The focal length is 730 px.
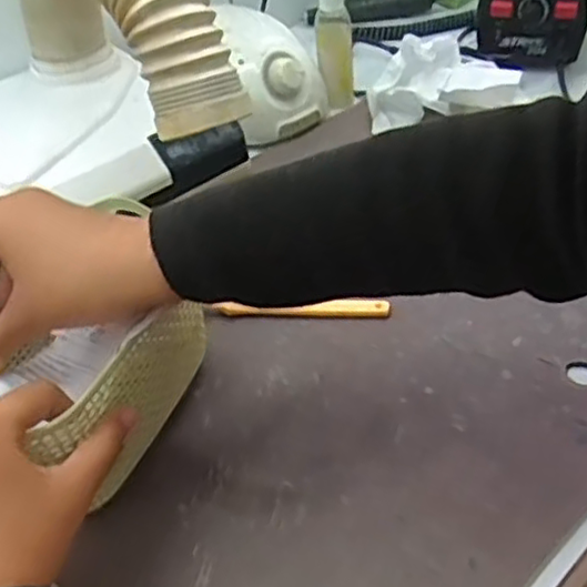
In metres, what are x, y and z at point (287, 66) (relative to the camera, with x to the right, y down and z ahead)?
(-0.003, -0.192, 0.643)

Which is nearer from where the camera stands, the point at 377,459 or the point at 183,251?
the point at 183,251

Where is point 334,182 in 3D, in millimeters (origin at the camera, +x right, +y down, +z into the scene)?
(19, -48, 325)

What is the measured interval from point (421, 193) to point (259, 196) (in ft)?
0.236

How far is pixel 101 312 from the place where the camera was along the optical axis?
0.354 metres

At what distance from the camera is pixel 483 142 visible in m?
0.323

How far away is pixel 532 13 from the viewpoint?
0.691 m

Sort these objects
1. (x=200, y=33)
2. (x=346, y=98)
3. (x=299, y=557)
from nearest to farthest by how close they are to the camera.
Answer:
(x=299, y=557) → (x=200, y=33) → (x=346, y=98)

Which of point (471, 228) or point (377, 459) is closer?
point (471, 228)

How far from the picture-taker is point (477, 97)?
2.024 ft

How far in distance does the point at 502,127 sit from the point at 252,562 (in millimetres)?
240

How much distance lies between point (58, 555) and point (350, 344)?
0.228m

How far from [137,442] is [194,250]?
124 millimetres

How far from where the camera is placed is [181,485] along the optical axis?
39.8 centimetres

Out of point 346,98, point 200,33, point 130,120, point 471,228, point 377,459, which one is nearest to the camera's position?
point 471,228

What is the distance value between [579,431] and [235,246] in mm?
218

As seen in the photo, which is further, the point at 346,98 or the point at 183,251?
the point at 346,98

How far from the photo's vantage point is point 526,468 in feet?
1.251

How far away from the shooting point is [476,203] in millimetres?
317

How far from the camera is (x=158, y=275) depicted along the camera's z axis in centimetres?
34.2

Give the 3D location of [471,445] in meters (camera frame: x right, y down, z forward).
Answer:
(0.100, 0.085, 0.398)

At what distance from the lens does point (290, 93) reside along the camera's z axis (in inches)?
25.59

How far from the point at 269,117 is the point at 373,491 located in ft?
1.236
